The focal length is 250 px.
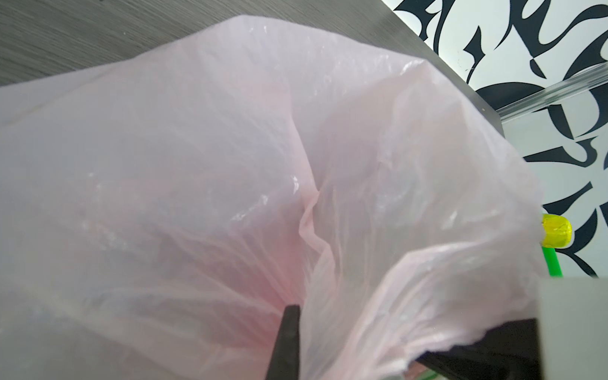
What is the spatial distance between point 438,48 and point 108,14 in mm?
688

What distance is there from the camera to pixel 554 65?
65.8 centimetres

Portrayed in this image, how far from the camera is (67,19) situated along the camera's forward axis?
0.176 m

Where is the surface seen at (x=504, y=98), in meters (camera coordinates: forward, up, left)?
(0.768, 0.264, -0.612)

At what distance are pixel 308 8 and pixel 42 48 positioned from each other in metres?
0.305

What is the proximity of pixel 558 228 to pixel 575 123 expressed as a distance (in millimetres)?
525

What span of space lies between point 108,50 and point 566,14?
0.849 meters

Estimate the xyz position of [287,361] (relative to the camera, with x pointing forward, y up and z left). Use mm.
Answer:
(70, -44, 5)

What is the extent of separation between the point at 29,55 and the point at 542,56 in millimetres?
956

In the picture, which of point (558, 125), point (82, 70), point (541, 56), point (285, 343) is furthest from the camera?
point (558, 125)

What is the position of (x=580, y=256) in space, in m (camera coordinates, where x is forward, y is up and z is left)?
(0.629, -0.151, -0.671)

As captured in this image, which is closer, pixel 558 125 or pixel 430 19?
pixel 430 19

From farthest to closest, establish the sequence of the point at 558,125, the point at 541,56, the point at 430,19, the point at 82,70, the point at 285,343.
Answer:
the point at 558,125, the point at 541,56, the point at 430,19, the point at 82,70, the point at 285,343

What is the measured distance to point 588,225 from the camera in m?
0.629

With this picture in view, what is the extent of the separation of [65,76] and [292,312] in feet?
0.700

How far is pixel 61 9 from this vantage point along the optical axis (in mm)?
175

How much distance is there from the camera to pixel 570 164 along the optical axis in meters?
0.676

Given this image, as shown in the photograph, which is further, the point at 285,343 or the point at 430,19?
the point at 430,19

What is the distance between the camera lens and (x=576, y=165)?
0.665 metres

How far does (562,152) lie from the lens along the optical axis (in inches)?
27.28

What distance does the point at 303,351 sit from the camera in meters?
0.075

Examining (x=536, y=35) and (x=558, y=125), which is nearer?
(x=536, y=35)

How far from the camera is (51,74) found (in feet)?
0.539
